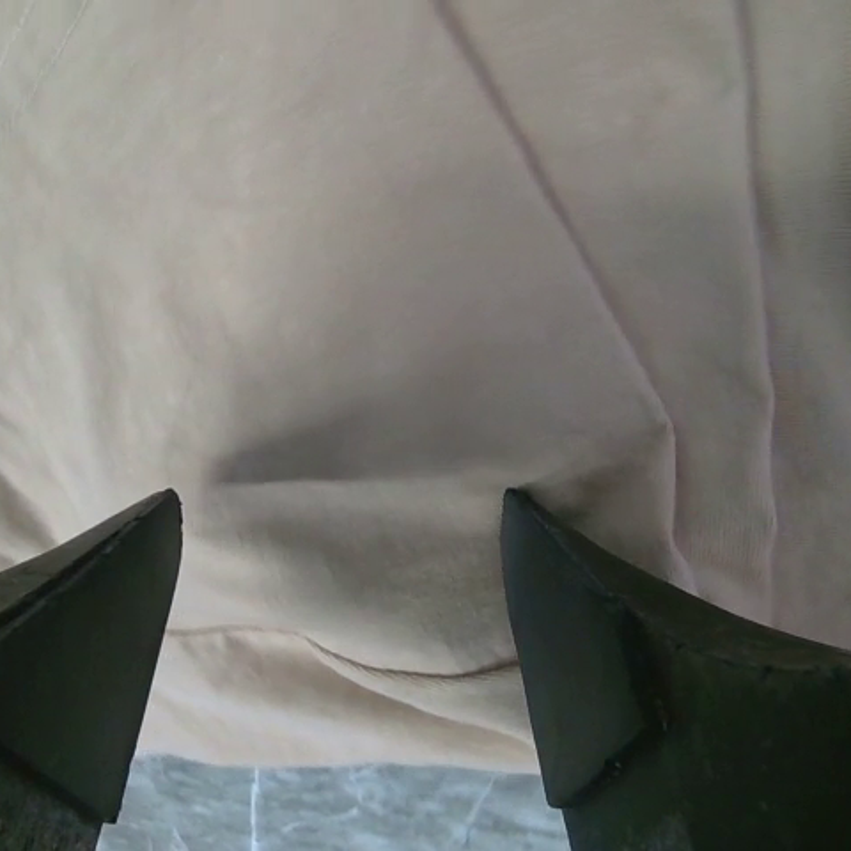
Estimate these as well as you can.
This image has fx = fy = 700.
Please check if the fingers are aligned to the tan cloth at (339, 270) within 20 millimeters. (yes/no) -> No
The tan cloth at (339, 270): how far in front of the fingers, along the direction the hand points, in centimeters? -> 2.9 centimeters
